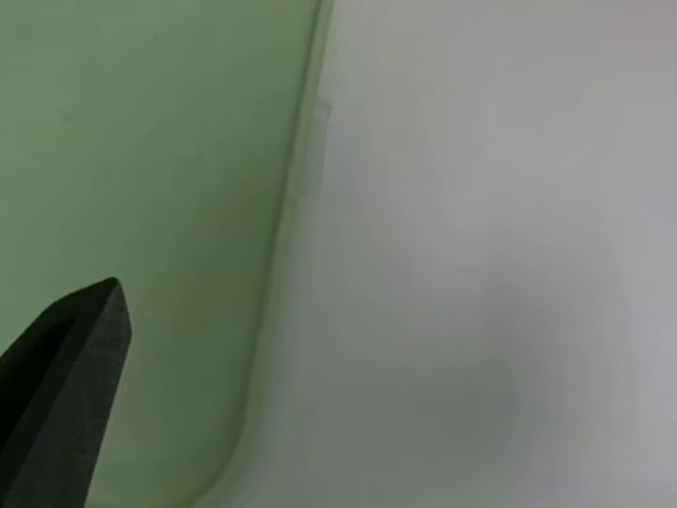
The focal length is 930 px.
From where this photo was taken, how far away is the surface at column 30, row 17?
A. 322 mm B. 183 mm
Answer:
A
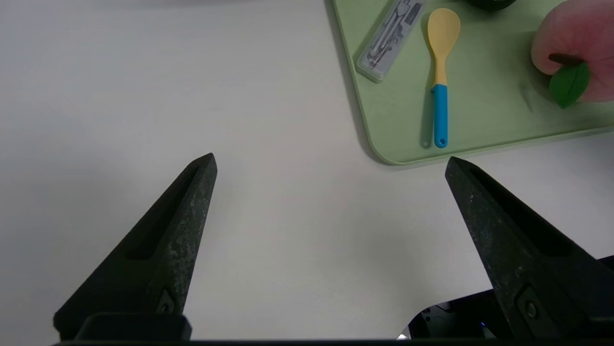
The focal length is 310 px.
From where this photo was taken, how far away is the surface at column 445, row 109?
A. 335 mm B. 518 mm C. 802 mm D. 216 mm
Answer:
A
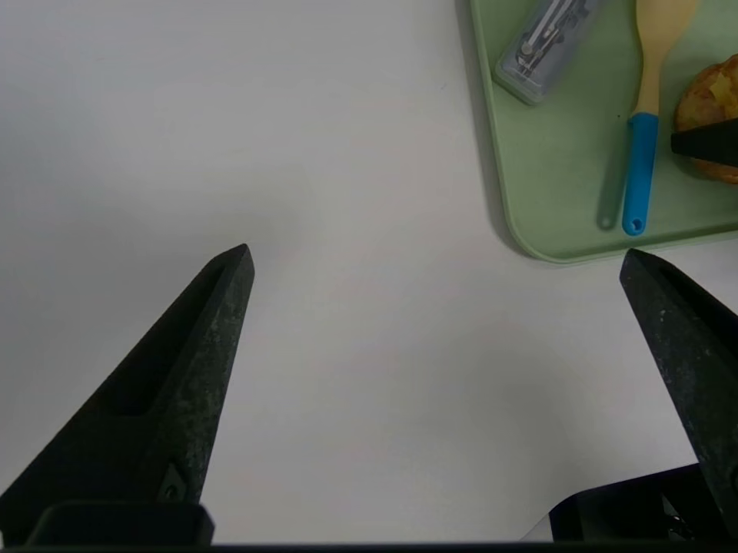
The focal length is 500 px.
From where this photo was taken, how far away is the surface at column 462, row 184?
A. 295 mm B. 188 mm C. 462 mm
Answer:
A
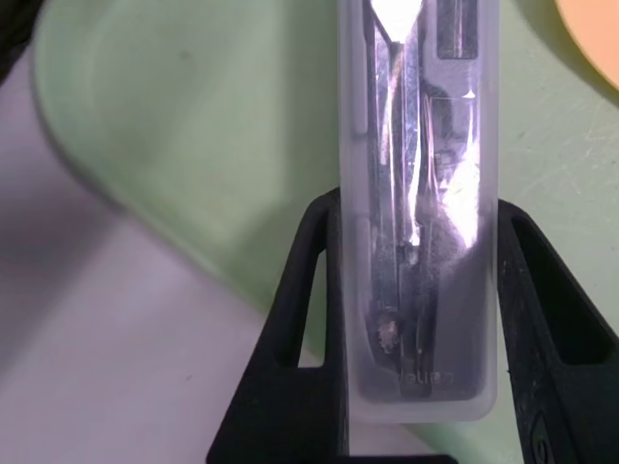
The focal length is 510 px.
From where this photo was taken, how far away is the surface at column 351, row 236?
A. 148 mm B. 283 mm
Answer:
A
